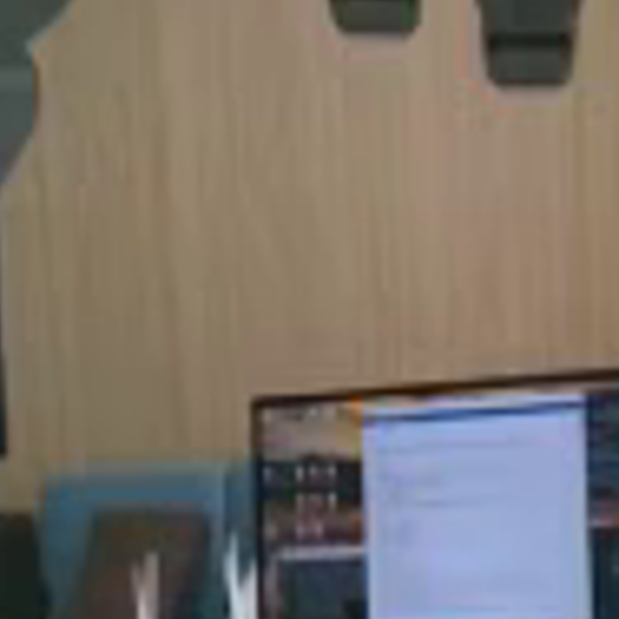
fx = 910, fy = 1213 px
Q1. What's the depth of pixel <55, 424> in this frame? Answer in metres.
A1. Roughly 2.81 m

Q2. What's the depth to the lit monitor at <411, 530>? Answer in metres. (Use "none" if it's out of view.)
A2. Roughly 1.08 m

Q3. What's the depth of pixel <29, 207> in this frame? Answer in metres.
A3. Roughly 2.83 m

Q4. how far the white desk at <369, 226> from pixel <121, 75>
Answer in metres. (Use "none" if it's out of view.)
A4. none

